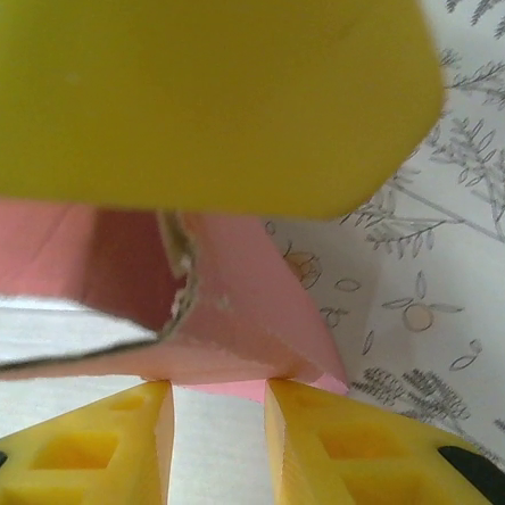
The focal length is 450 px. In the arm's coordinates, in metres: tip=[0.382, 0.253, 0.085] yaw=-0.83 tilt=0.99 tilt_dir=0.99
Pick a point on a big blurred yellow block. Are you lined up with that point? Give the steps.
Big blurred yellow block: at (152, 85)
Where the gripper would land if it went straight down: (219, 400)
Gap right in the picture ≈ 0.025 m, after correcting for the viewing angle (in raw pixels, the point is left of the landing spot)
Gap up in the picture ≈ 0.006 m
Picture right, in the arm's axes = (cos(yaw), sin(yaw)) = (cos(-0.83), sin(-0.83)) = (0.675, -0.738)
Picture up, in the arm's axes = (-sin(yaw), cos(yaw)) = (0.738, 0.675)
Move = gap right · picture right + gap up · picture up = 0.025 · (0.675, -0.738) + 0.006 · (0.738, 0.675) = (0.021, -0.014) m
New position = tip + move = (0.382, 0.253) + (0.021, -0.014) = (0.403, 0.239) m
Distance to move = √(0.021² + (-0.014)²) = 0.025 m
Lined up (within 0.02 m)? 0.025 ≥ 0.02, so no
